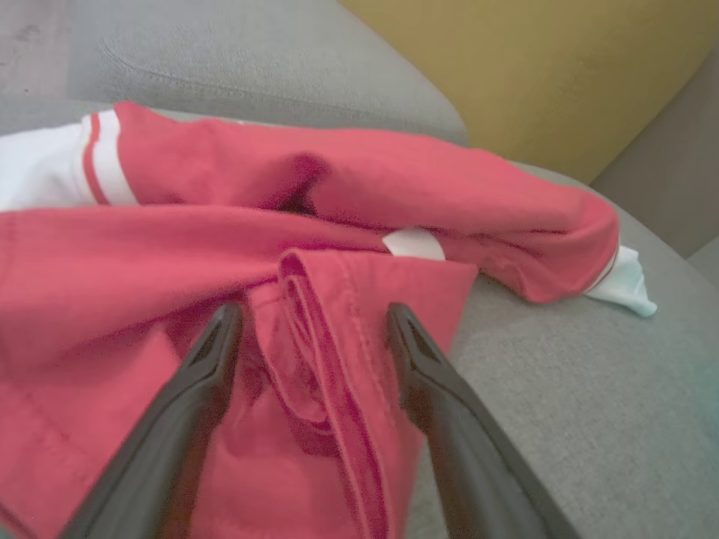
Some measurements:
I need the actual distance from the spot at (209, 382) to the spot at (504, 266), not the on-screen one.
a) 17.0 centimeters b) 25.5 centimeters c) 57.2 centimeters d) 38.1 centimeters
a) 17.0 centimeters
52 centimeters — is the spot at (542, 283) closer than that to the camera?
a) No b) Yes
b) Yes
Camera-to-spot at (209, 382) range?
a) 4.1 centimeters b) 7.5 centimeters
b) 7.5 centimeters
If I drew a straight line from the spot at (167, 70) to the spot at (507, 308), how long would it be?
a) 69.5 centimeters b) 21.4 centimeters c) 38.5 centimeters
c) 38.5 centimeters
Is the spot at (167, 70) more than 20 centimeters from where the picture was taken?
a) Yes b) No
a) Yes
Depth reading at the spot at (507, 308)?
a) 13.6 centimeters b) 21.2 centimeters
b) 21.2 centimeters
